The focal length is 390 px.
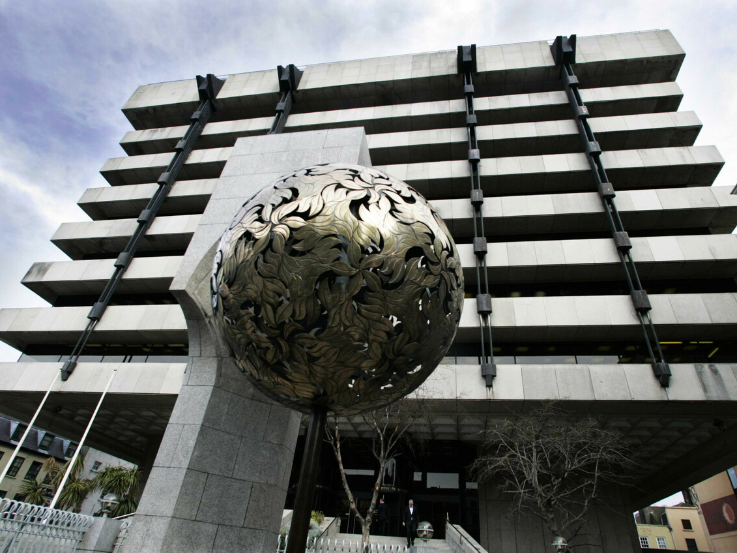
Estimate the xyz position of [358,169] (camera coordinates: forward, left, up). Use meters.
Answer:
(2.83, 0.06, 0.77)

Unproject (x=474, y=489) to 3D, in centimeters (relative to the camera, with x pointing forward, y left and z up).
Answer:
(2057, -571, -1134)

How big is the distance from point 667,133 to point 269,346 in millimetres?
28673

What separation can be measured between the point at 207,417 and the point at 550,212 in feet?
67.7

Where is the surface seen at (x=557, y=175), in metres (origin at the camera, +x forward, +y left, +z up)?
(22.27, -11.06, 5.91)

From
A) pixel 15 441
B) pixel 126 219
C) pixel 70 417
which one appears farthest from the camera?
pixel 15 441

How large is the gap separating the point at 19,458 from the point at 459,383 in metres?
42.8

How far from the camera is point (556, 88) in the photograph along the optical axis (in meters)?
26.7

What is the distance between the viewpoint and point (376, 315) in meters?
2.18

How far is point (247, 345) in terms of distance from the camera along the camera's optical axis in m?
2.44

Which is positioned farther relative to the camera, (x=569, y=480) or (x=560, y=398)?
(x=569, y=480)

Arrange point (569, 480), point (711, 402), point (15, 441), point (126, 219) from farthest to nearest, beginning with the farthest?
point (15, 441), point (126, 219), point (569, 480), point (711, 402)

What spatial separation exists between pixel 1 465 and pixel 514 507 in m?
41.4

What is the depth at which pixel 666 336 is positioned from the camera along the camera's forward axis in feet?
57.5

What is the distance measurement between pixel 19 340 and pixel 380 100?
27158mm

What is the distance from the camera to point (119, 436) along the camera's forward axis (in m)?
24.9

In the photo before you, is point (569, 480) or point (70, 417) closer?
point (569, 480)

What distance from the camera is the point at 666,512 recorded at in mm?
45993

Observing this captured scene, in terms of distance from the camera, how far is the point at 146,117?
106 ft

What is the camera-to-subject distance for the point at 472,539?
1416 centimetres

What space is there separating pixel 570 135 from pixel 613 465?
61.1 ft

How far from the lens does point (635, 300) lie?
16707 millimetres

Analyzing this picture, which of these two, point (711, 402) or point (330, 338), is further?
point (711, 402)
